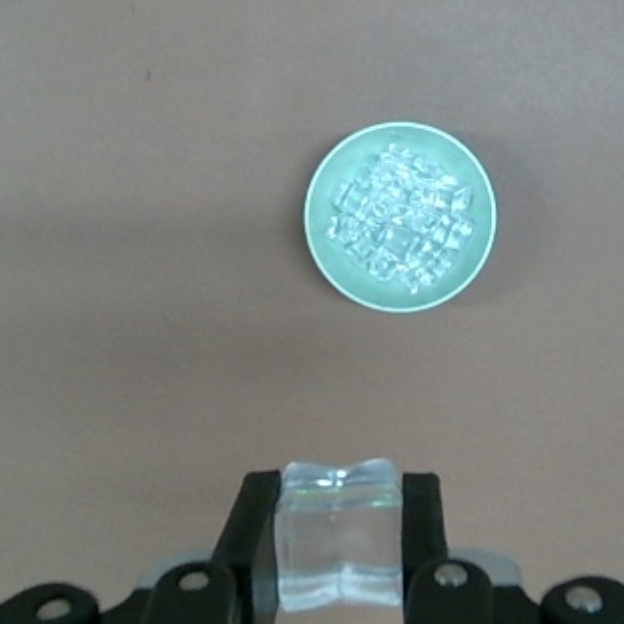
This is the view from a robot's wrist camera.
What's the pale green bowl near (322,251)'s width? Tell me briefly.
=> 5.5 inches
Tell me the distance between the camera and the pale green bowl near (322,251). Tell me briefly.
=> It's roughly 22.4 inches from the lens.
